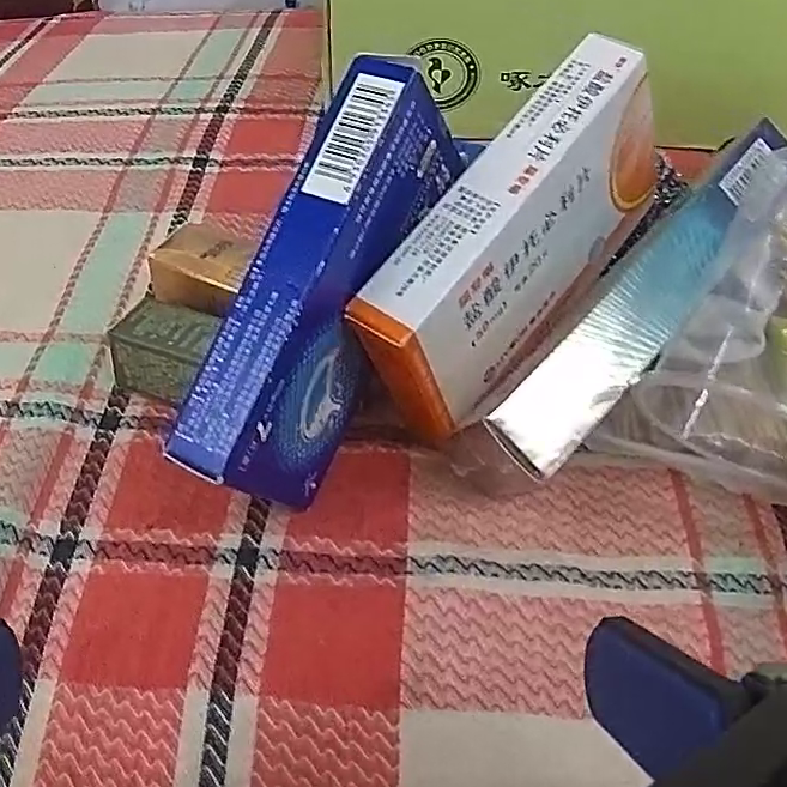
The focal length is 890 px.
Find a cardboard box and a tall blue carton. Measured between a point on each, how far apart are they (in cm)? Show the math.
Cardboard box: pixel (531, 222), depth ≈ 22.0 cm
Tall blue carton: pixel (278, 383), depth ≈ 20.1 cm
Difference across the image ≈ 7.6 cm
Depth difference = 22.0 - 20.1 = 1.9 cm
Straight-line distance = √(difference across the image² + depth difference²) = √(7.6² + 1.9²) = 7.8 cm
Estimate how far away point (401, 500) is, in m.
0.242
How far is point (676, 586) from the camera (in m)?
0.215
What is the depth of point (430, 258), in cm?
21.2
